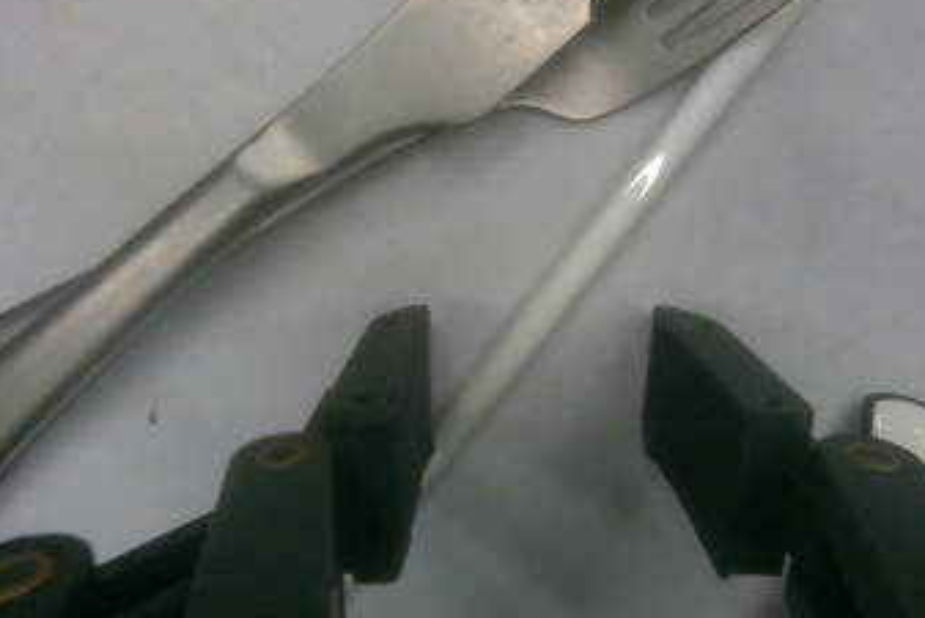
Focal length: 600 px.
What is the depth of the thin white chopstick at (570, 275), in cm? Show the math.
Physical span ≈ 9.6 cm
Opposite edges: (439, 446), (767, 22)
Span in pixels = √((767 - 439)² + (446 - 22)²) = 536 px
Depth = focal length · physical span / span in pixels = 600 · 9.6 / 536 = 10.7 cm
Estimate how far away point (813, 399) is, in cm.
10.9
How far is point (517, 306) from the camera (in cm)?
10.8
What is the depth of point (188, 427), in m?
0.110
